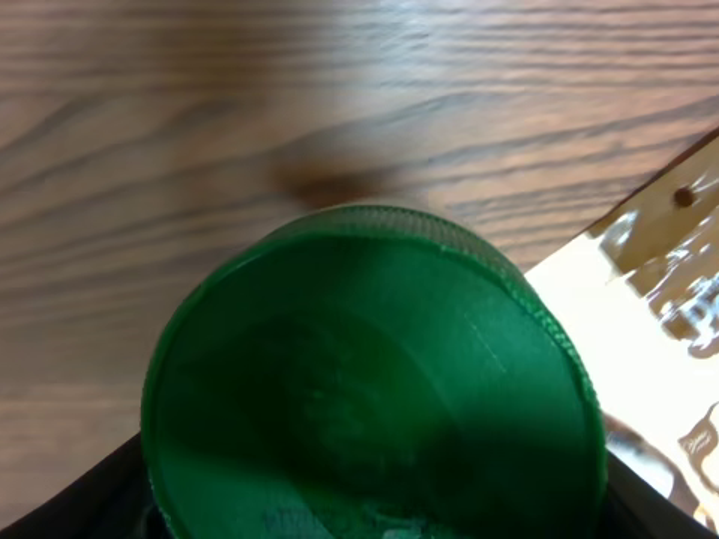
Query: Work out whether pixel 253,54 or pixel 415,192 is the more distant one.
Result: Pixel 415,192
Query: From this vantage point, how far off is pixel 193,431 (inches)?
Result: 2.7 inches
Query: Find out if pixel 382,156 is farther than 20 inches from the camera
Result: No
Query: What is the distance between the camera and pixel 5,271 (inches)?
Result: 7.2 inches
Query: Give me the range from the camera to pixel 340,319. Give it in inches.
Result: 2.6 inches
